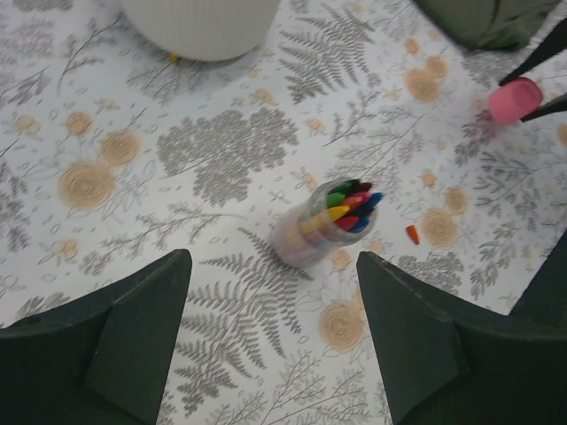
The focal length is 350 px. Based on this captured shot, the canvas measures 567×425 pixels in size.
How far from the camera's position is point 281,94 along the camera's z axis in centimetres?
34.6

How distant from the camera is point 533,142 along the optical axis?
42.5 cm

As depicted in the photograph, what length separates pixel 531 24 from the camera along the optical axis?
461 millimetres

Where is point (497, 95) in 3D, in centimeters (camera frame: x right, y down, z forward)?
(24.3, -13.3, 37.9)

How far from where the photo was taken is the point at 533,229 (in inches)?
15.12

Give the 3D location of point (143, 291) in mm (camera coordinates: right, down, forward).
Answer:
(-38, 22, 100)

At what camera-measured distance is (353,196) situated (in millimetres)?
200

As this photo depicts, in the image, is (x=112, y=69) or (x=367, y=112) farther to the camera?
(x=367, y=112)

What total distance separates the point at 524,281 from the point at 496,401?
375 millimetres

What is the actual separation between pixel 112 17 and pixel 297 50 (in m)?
0.181

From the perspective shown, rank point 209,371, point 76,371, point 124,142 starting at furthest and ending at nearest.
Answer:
1. point 124,142
2. point 209,371
3. point 76,371

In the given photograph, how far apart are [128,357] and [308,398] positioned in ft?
0.721

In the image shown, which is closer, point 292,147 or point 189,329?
point 189,329

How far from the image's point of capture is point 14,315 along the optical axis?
23.7cm

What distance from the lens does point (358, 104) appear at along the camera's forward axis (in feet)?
1.209

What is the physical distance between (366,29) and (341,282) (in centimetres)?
29.7

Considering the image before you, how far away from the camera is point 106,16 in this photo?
320mm
